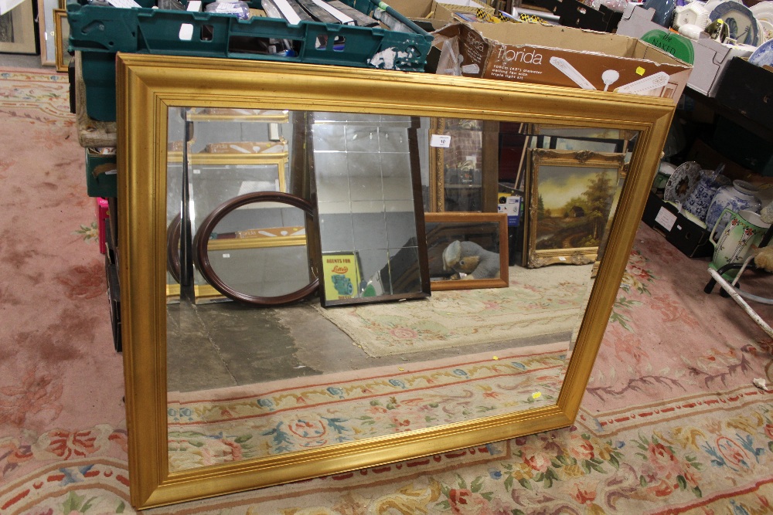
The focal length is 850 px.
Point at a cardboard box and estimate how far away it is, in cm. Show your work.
Position in the image: (563, 58)
Edges: (433, 42), (688, 74)
Span in the image = √((688 − 433)² + (74 − 42)²) = 257 px
Real span ≈ 55.7 cm
Distance = focal length × real span ÷ span in the image = 850 × 55.7 ÷ 257 = 184.2 cm
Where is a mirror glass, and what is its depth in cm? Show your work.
Position in the image: (359, 260)
Edges: (166, 318), (607, 225)
Span in the image = √((607 − 166)² + (318 − 225)²) = 451 px
Real span ≈ 100.1 cm
Distance = focal length × real span ÷ span in the image = 850 × 100.1 ÷ 451 = 188.7 cm
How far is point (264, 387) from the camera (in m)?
1.920
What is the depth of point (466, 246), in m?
1.941
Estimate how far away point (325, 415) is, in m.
2.025
